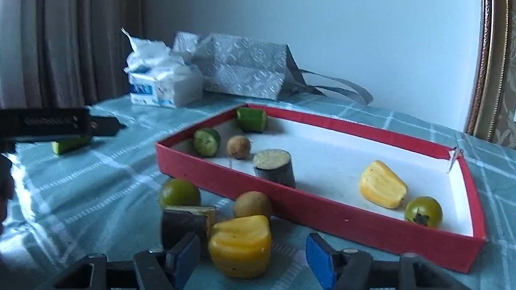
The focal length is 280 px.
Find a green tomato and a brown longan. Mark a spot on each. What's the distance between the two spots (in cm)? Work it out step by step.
Green tomato: at (423, 211), depth ≈ 18.7 cm
Brown longan: at (253, 205), depth ≈ 20.4 cm
Offset in the image plane ≈ 13.5 cm
Depth offset = 20.4 − 18.7 = 1.7 cm
Straight-line distance = √(offset in the image plane² + depth offset²) = √(13.5² + 1.7²) = 13.6 cm
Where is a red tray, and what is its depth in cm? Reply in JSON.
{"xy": [310, 220], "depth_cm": 21.1}
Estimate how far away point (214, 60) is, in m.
0.567
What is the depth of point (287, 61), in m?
0.512
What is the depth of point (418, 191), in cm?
26.2
